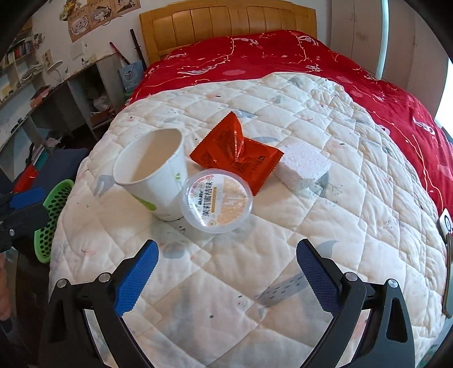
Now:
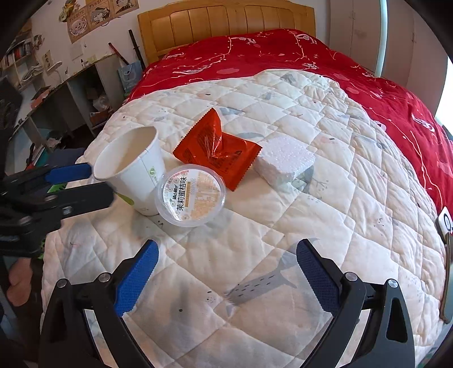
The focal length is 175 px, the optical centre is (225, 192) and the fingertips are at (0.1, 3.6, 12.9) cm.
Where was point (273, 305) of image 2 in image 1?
[303, 304]
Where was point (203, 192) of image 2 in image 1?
[230, 197]
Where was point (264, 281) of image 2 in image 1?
[294, 282]
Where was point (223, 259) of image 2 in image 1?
[252, 263]
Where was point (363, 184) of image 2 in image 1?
[372, 187]
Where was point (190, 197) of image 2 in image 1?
[216, 203]
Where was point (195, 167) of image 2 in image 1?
[219, 172]
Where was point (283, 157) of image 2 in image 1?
[303, 163]
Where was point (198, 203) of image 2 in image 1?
[225, 209]
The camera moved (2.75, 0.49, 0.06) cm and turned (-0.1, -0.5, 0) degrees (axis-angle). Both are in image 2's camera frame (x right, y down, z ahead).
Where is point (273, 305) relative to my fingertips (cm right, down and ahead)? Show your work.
Match in image 1: (303, 304)
Lens distortion: too large to triangulate
Estimated depth ≈ 11.0 cm
Right of the camera ≈ 3.6 cm
Down from the camera ≈ 8.6 cm
Offset = (right, down, depth) - fingertips = (3.6, 8.6, 11.0) - (0.1, 3.6, 12.9) = (3.5, 5.0, -1.9) cm
Between the fingers? no
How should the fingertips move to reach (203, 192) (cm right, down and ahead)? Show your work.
Match in image 1: (230, 197)
Lens distortion: small
Without the rotation = (230, 197) rotated by (0.1, 0.5, 0) degrees = (232, 197)
Shift in x = 232 - 203 = 29 px
Pixels from centre = 232 - 225 = 7 px
Depth = (focal length × move right - pixels from centre × move ahead) / shift = (175 × 2.75 - 7 × 0.06) / 29 = (481.25 - 0.42) / 29 = 480.83 / 29 = 16.6 cm
Right of the camera = (x - centre x) × depth / focal length = (203 - 225) × 16.6 / 175 = -2.1 cm
Down from the camera = (y - centre y) × depth / focal length = (192 - 192) × 16.6 / 175 = 0.0 cm
Offset = (right, down, depth) - fingertips = (-2.1, 0.0, 16.6) - (0.1, 3.6, 12.9) = (-2.2, -3.6, 3.7) cm
Between the fingers? no
